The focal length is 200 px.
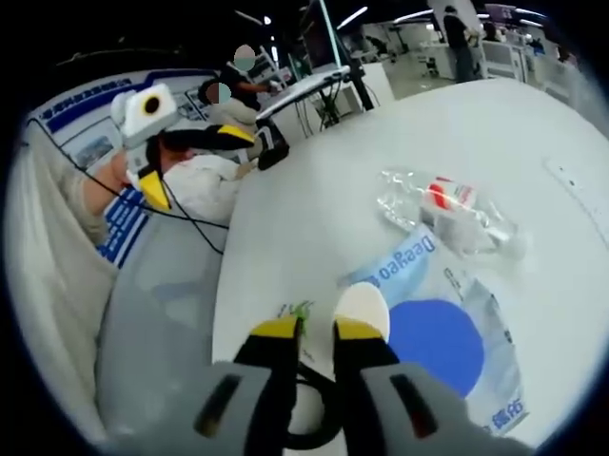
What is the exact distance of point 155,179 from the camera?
0.131 m

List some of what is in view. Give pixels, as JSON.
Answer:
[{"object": "seated person", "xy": [243, 81]}]

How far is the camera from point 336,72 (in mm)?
361

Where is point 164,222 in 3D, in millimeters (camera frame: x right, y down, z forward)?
(-295, -16, 312)

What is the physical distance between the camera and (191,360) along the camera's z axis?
0.220 metres

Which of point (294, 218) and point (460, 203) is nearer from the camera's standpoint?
point (460, 203)

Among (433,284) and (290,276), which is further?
(290,276)

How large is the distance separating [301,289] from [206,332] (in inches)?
7.88

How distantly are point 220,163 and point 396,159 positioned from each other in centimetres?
76.5

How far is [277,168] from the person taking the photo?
483mm

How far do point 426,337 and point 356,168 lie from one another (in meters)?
0.281

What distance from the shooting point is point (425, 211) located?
15.9 cm

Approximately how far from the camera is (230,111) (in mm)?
1272

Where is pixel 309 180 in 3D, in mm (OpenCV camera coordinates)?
(-8, -94, 369)

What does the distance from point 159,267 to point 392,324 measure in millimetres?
356

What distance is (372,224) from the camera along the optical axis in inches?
9.30

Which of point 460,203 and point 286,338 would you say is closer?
point 286,338

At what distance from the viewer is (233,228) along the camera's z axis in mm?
396
